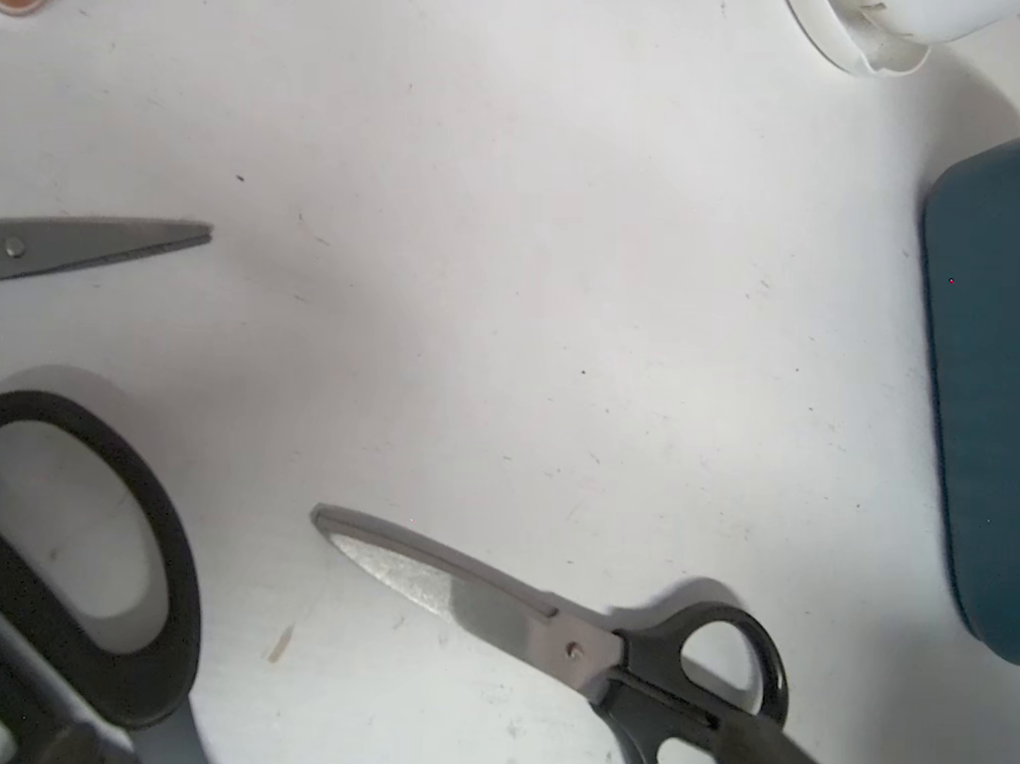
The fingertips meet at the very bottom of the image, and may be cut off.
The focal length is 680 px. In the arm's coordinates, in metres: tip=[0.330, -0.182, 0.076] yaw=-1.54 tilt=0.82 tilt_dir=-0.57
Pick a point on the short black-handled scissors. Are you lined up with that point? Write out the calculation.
Short black-handled scissors: pixel (620, 666)
Going straight down, the gripper lands at: (260, 653)
Gap right in the image ≈ 0.104 m
Gap up in the image ≈ -0.013 m
Image right, in the arm's axes = (cos(yaw), sin(yaw)) = (cos(-1.54), sin(-1.54)) = (0.031, -1.000)
Image up, in the arm's axes = (-sin(yaw), cos(yaw)) = (1.000, 0.031)
Move = gap right * image right + gap up * image up = 0.104 * (0.031, -1.000) + (-0.013) * (1.000, 0.031) = (-0.010, -0.104) m
New position = tip + move = (0.330, -0.182) + (-0.010, -0.104) = (0.320, -0.286) m
Distance to move = sqrt((-0.010)^2 + (-0.104)^2) = 0.104 m
Lined up (within 0.02 m)? 0.104 >= 0.02, so no
